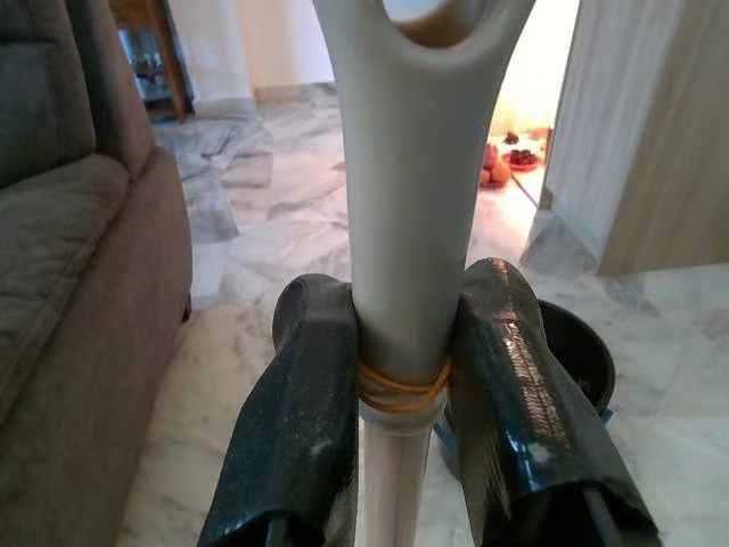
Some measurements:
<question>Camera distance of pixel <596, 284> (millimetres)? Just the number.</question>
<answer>1252</answer>
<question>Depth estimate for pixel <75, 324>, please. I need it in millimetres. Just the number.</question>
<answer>613</answer>
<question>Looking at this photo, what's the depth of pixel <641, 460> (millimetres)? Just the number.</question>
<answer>854</answer>
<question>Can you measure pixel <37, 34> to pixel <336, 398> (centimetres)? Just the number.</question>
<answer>101.4</answer>
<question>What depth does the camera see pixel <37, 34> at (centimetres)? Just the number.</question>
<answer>79.9</answer>
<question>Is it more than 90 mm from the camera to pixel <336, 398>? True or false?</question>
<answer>false</answer>
